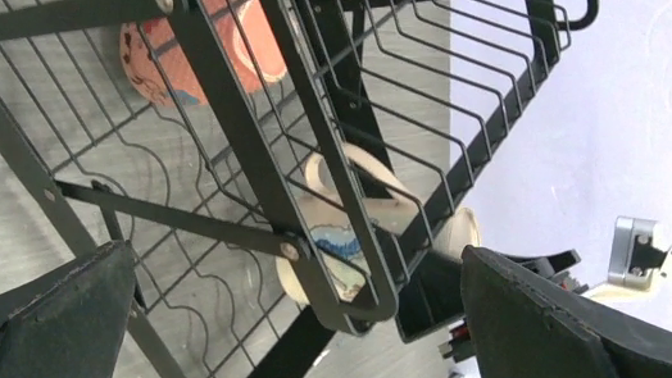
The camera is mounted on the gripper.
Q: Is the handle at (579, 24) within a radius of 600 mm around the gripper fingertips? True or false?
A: true
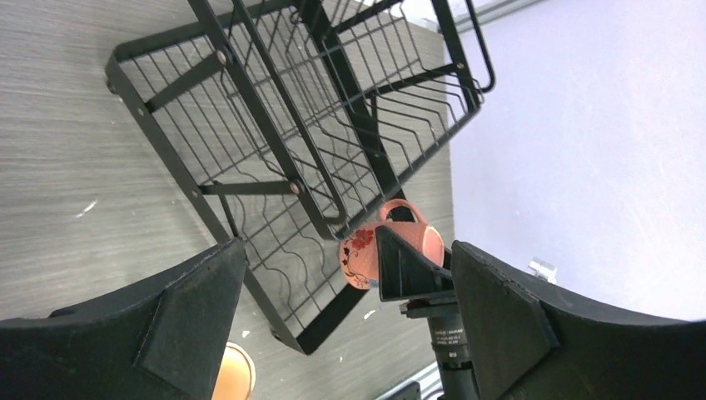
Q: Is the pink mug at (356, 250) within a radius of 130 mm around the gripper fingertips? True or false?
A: false
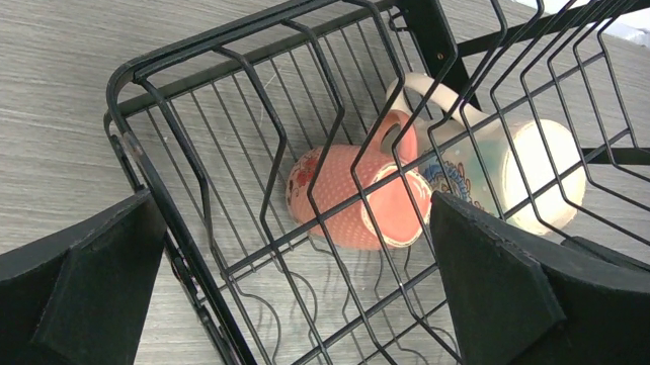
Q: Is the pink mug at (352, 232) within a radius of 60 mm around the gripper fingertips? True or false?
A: false
